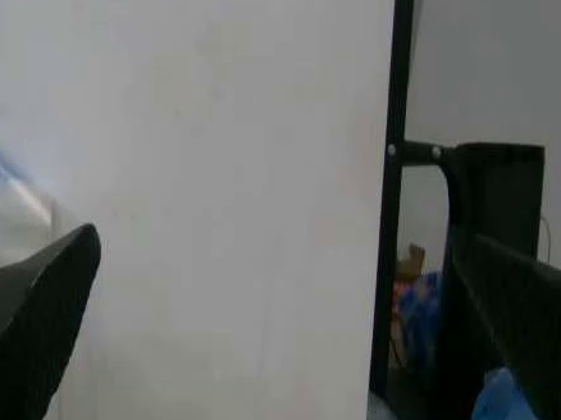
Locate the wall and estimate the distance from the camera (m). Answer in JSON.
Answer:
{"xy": [206, 176], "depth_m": 0.433}

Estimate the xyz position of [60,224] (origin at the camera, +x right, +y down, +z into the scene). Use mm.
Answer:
(-230, 11, 409)

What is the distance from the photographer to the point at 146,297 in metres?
0.43

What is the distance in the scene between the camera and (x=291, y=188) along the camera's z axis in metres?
0.45

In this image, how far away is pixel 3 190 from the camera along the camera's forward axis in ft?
1.24

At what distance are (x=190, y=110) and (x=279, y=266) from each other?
0.16m

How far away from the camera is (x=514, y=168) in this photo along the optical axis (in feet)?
3.58

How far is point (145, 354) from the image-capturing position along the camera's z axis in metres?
0.43

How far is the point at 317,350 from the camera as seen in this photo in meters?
0.46

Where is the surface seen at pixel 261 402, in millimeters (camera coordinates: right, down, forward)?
(-21, 159, 451)

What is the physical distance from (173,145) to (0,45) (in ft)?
0.63

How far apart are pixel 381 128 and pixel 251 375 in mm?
243

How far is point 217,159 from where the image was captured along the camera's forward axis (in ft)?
1.42

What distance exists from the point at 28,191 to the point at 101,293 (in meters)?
0.11

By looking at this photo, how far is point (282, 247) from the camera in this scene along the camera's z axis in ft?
1.47
